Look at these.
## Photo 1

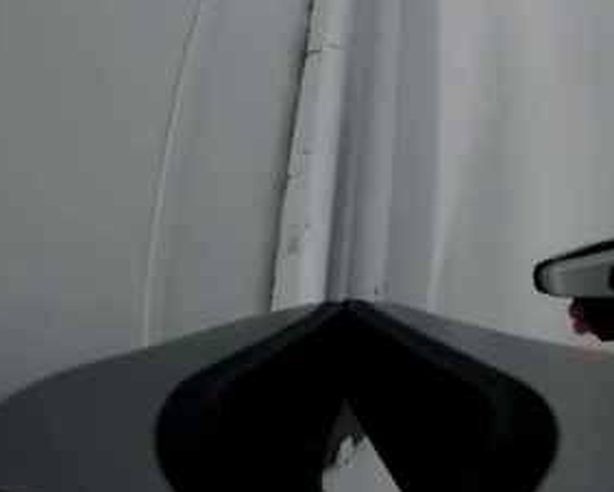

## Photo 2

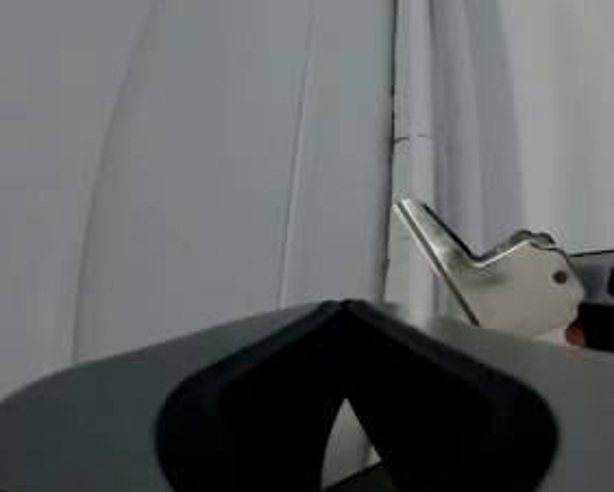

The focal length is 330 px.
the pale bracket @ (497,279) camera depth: 0.19m
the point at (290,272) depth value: 0.53m
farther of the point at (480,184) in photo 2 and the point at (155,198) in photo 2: the point at (480,184) in photo 2
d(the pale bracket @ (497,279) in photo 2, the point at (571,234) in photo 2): 0.85m
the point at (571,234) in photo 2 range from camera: 0.77m
